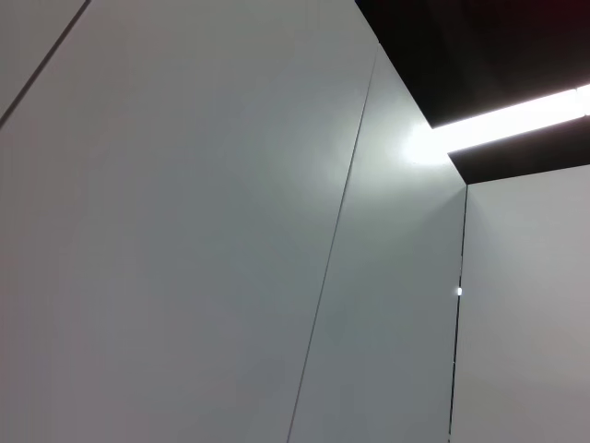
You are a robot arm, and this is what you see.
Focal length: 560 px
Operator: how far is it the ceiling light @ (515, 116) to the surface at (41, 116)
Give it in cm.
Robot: 258.5 cm
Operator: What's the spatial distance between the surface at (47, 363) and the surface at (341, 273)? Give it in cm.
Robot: 41.3 cm
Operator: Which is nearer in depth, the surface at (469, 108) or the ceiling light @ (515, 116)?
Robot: The ceiling light @ (515, 116)
